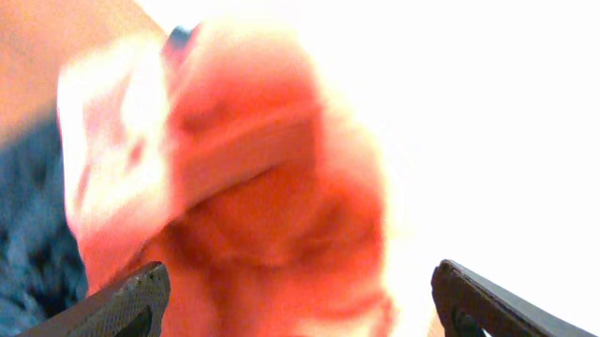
hey which is further back, the surface at (x=532, y=252) or the surface at (x=156, y=303) Answer: surface at (x=532, y=252)
hey which is further back, the surface at (x=75, y=314) or the surface at (x=111, y=38) Answer: surface at (x=111, y=38)
hey which is further back, the surface at (x=120, y=300) or the surface at (x=530, y=153) Answer: surface at (x=530, y=153)
How far does the camera sit from the surface at (x=562, y=250)? Use cm. Digits only. Answer: 26.7
I'm wondering how far the surface at (x=111, y=38) is from the surface at (x=75, y=314). Use cm. Digits only. Answer: 30.2
